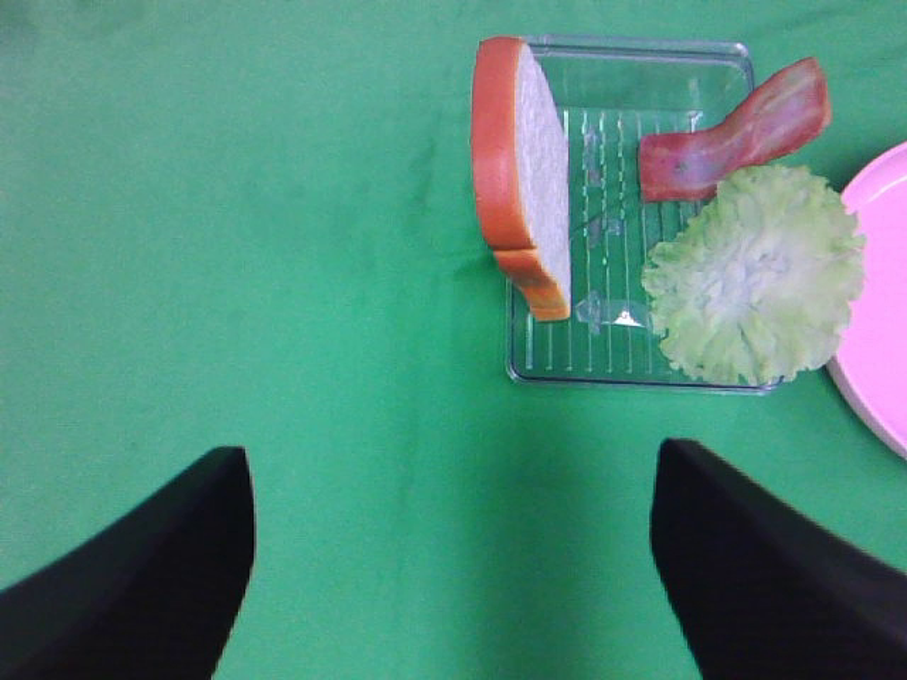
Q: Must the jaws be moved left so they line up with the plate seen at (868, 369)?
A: No
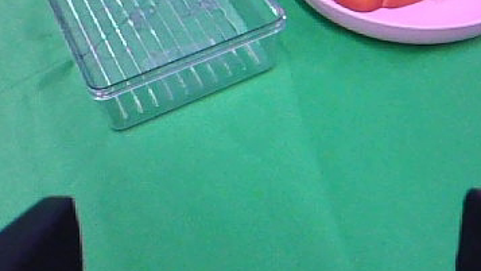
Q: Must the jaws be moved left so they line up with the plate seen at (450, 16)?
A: No
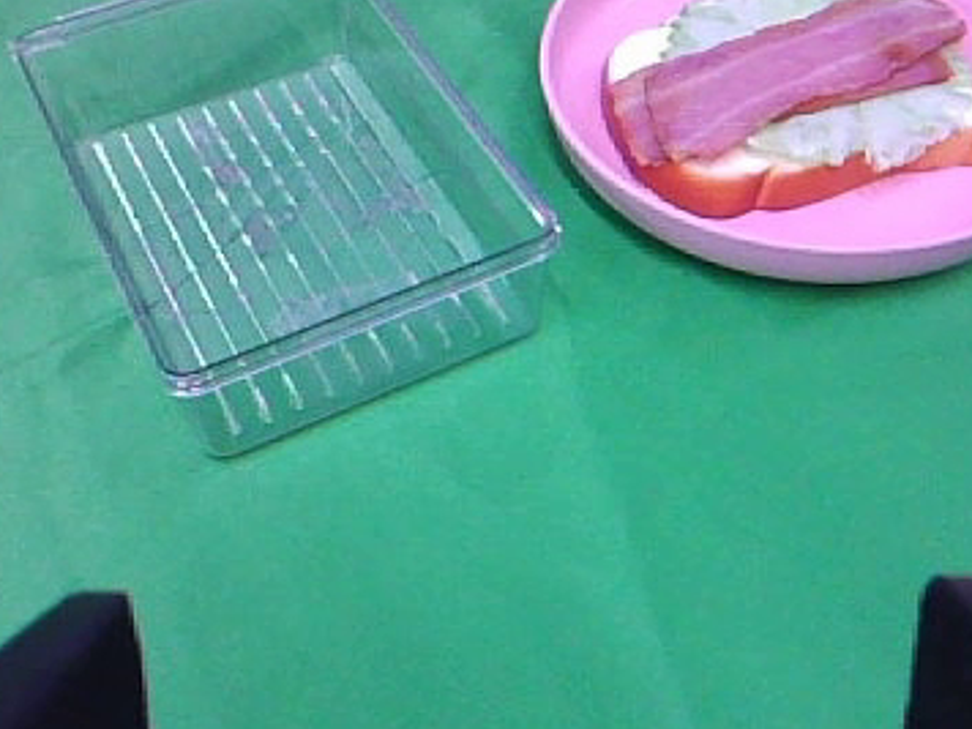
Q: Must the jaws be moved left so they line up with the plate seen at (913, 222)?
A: No
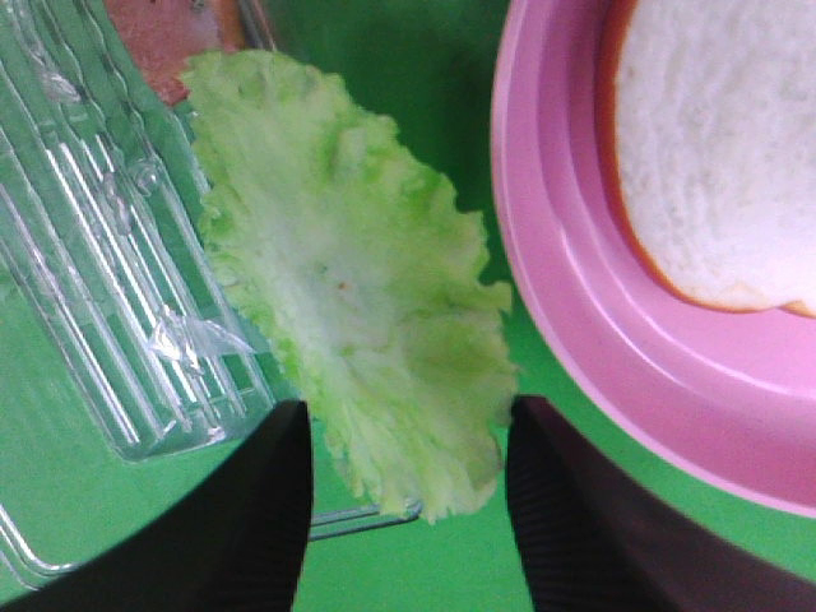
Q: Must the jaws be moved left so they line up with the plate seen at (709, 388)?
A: No
